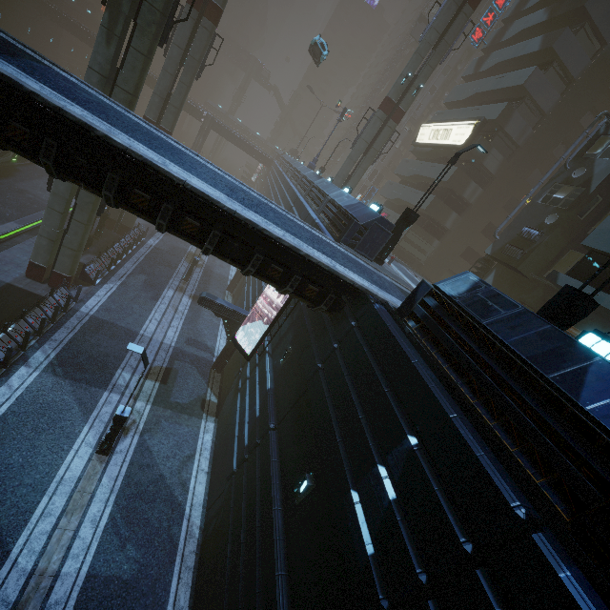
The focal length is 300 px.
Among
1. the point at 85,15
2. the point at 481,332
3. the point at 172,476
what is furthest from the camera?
the point at 85,15

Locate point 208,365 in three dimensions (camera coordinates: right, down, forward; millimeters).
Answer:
(-6582, 4118, 20750)

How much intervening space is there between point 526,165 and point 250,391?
32720 millimetres

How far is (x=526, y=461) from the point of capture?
4570 mm

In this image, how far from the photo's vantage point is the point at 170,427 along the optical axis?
1553 centimetres

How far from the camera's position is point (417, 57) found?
2431cm

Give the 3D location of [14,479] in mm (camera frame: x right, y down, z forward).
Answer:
(-10110, 6093, 10625)

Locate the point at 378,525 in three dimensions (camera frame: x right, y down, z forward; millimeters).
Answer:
(1371, 4095, 5660)

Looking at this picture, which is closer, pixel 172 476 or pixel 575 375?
pixel 575 375

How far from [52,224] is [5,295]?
4.47 m

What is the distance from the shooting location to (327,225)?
16.9 meters

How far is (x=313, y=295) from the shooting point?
9875 mm

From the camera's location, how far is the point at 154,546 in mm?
11359

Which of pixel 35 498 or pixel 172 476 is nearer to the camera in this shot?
pixel 35 498

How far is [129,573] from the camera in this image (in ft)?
34.1

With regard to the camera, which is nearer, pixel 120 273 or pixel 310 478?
pixel 310 478

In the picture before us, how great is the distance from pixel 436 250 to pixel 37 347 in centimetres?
3259

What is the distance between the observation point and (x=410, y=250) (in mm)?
31469

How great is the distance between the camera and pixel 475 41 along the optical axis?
33094 mm

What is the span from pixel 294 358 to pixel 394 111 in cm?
2417

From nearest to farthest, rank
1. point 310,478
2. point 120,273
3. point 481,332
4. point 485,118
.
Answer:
point 481,332
point 310,478
point 120,273
point 485,118

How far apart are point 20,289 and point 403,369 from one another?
20902 millimetres

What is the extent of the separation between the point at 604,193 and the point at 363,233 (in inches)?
545
